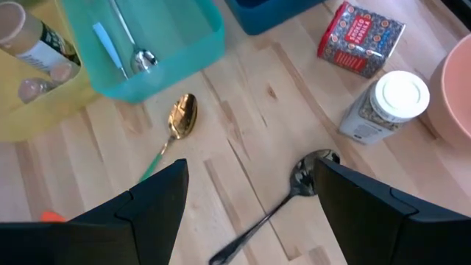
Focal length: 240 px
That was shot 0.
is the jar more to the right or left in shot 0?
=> right
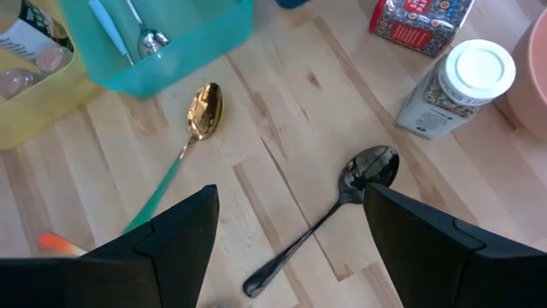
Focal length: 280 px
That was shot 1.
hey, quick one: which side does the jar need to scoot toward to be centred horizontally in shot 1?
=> left
